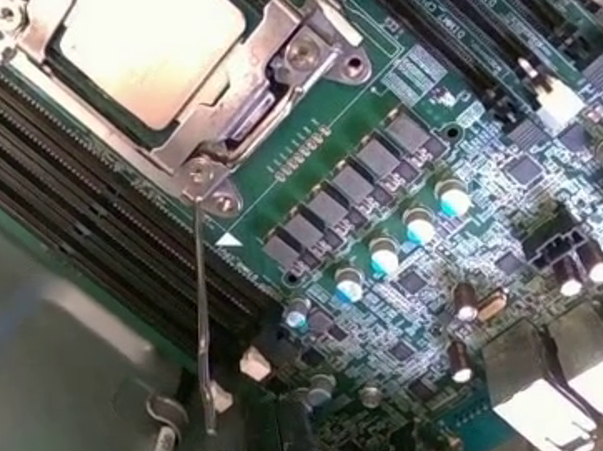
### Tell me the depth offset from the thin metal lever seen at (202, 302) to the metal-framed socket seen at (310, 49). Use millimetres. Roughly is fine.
approx. -40 mm

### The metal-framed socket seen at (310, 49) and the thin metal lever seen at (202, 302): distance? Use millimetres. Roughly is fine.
approx. 89 mm

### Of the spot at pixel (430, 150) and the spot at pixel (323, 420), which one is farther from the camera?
the spot at pixel (323, 420)

